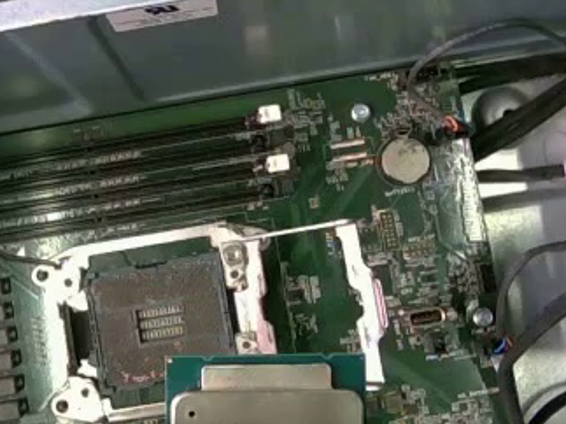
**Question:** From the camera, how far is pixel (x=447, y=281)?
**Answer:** It's 301mm away.

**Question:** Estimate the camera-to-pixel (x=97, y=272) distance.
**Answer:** Approximately 290mm.

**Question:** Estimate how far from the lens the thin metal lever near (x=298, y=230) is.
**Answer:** Looks like 296mm.

